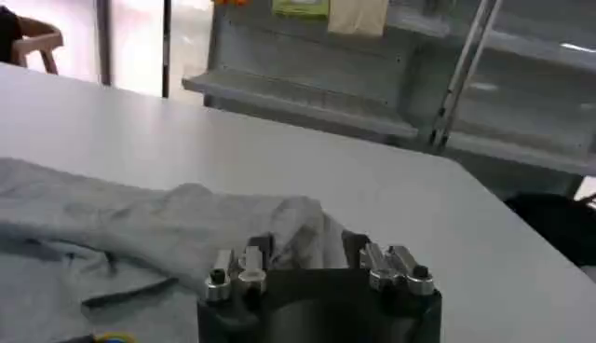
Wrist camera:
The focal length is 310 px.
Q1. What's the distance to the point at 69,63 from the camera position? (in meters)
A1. 1.786 meters.

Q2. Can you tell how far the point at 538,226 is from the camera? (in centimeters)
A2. 119.4 centimeters.

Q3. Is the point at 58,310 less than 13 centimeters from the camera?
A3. No.

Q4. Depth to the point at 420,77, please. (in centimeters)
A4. 126.2 centimeters.

